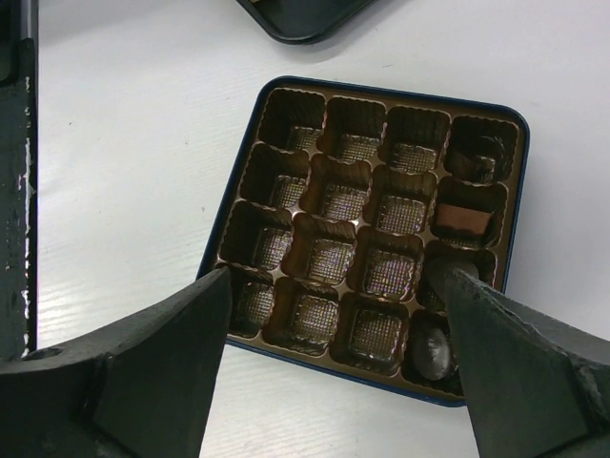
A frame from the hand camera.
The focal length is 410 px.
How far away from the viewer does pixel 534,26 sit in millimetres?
320 millimeters

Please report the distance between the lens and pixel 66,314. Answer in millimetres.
346 millimeters

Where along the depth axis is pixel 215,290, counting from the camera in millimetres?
131 millimeters

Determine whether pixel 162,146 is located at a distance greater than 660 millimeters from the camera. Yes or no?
no

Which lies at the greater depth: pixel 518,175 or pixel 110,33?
pixel 110,33

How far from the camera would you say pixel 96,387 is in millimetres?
70 millimeters

